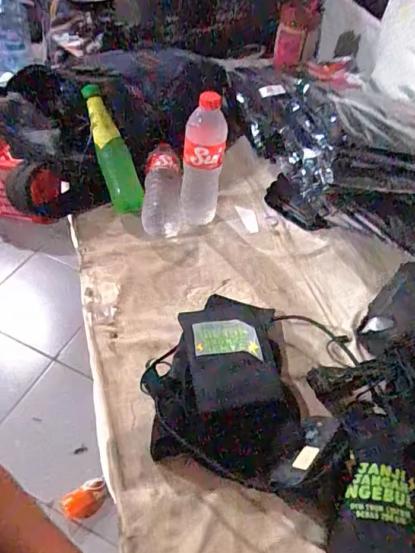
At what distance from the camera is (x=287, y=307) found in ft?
2.227

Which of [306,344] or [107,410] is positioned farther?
[306,344]

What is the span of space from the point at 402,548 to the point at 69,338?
136.1cm

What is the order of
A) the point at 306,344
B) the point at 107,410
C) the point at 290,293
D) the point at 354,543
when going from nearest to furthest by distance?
1. the point at 354,543
2. the point at 107,410
3. the point at 306,344
4. the point at 290,293

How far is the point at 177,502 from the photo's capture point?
47.0 cm

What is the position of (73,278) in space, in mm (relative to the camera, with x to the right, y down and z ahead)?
(-545, 7, 1815)

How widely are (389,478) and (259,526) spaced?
0.146 meters

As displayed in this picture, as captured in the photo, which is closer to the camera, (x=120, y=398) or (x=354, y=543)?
(x=354, y=543)

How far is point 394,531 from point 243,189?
622mm

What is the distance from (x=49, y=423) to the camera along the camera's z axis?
1.410m

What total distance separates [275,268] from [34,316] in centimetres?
124.6

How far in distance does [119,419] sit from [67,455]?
3.203 feet

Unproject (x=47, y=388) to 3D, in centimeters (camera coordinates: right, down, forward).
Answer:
(-54.2, 38.1, 149.9)

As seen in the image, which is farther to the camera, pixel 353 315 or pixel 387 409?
pixel 353 315

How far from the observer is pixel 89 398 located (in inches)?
57.07

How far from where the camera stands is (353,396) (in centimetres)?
56.6

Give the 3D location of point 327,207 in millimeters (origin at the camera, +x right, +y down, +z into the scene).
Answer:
(203, -117, 759)

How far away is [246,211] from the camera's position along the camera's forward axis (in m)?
0.829

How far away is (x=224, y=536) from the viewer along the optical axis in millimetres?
454

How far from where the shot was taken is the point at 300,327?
65.1 centimetres

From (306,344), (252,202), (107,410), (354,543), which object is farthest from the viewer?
(252,202)

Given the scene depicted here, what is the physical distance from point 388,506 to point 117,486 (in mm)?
282

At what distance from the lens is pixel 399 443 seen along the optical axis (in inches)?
19.59
